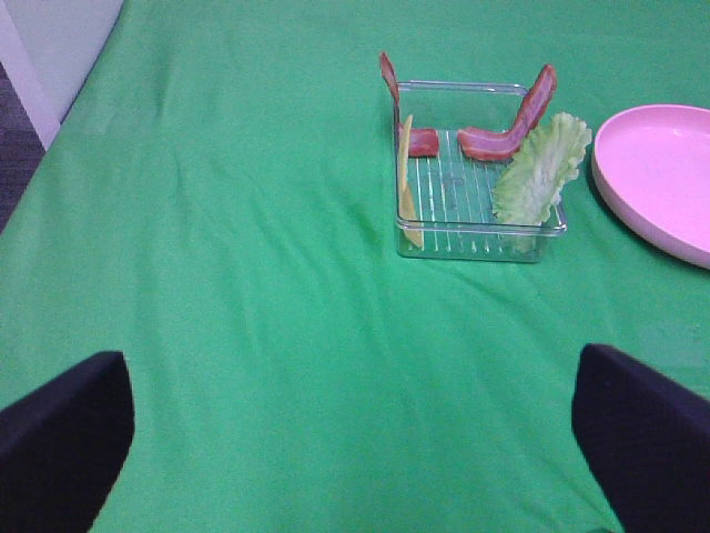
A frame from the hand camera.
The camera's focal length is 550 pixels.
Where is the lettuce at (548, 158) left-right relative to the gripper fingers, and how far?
168 mm to the right.
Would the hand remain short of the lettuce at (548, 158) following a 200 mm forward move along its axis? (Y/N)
Y.
